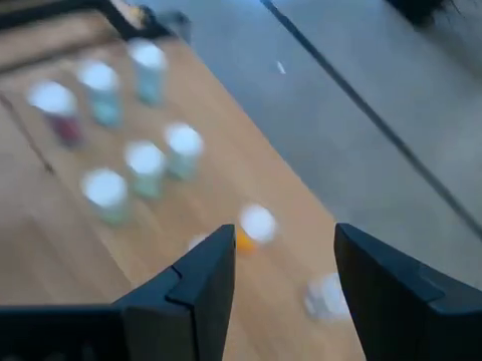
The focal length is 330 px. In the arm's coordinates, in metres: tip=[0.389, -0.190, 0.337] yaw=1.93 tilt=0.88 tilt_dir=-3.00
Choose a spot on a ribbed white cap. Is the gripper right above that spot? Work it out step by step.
Ribbed white cap: pixel (50, 96)
Where the gripper would land: (213, 307)
Gap right in the picture ≈ -0.146 m
Gap up in the picture ≈ 0.140 m
Picture right, in the arm's axes = (cos(yaw), sin(yaw)) = (cos(1.93), sin(1.93)) = (-0.352, 0.936)
Picture up, in the arm's axes = (-sin(yaw), cos(yaw)) = (-0.936, -0.352)
Move = gap right * picture right + gap up * picture up = -0.146 * (-0.352, 0.936) + 0.140 * (-0.936, -0.352) = (-0.080, -0.186) m
Target = tip + move = (0.389, -0.190) + (-0.080, -0.186) = (0.309, -0.376) m
Length of the move = sqrt((-0.080)^2 + (-0.186)^2) = 0.202 m
Lined up (within 0.02 m)? 0.202 >= 0.02, so no
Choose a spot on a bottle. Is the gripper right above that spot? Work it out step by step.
Bottle: pixel (97, 76)
Where the gripper would land: (213, 307)
Gap right in the picture ≈ -0.118 m
Gap up in the picture ≈ 0.169 m
Picture right, in the arm's axes = (cos(yaw), sin(yaw)) = (cos(1.93), sin(1.93)) = (-0.352, 0.936)
Picture up, in the arm's axes = (-sin(yaw), cos(yaw)) = (-0.936, -0.352)
Move = gap right * picture right + gap up * picture up = -0.118 * (-0.352, 0.936) + 0.169 * (-0.936, -0.352) = (-0.117, -0.170) m
Target = tip + move = (0.389, -0.190) + (-0.117, -0.170) = (0.272, -0.360) m
Length of the move = sqrt((-0.117)^2 + (-0.170)^2) = 0.206 m
Lined up (within 0.02 m)? 0.206 >= 0.02, so no
